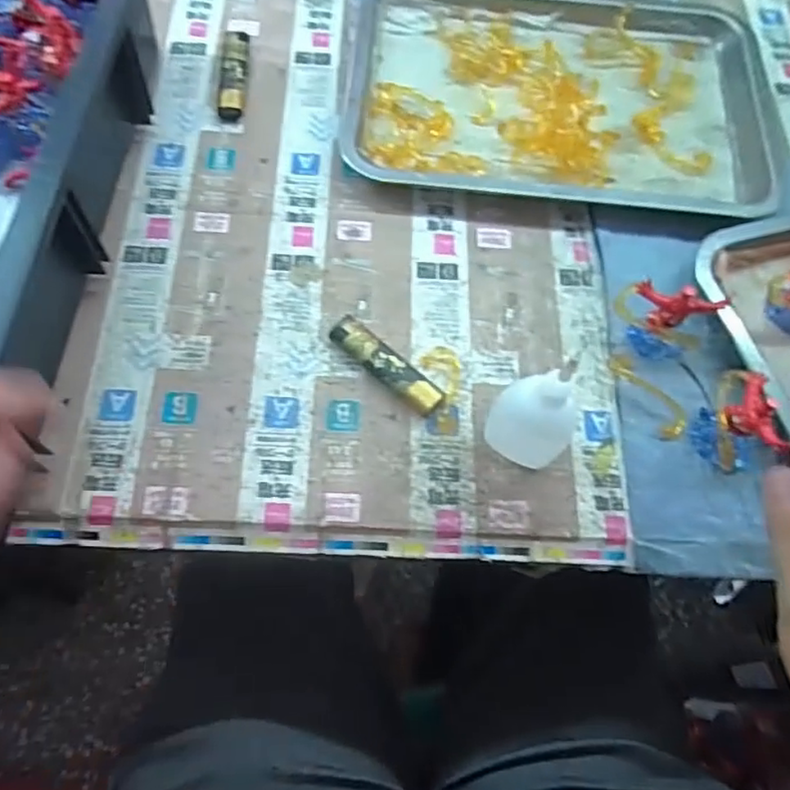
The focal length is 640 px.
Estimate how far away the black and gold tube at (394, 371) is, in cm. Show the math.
Opposite edges: (335, 323), (438, 409)
True size ~ 8.1 cm
Size in pixels = sqrt((438 - 335)**2 + (409 - 323)**2) = 134 px
Depth = focal length * true size / size in pixels = 640 * 8.1 / 134 = 38.7 cm
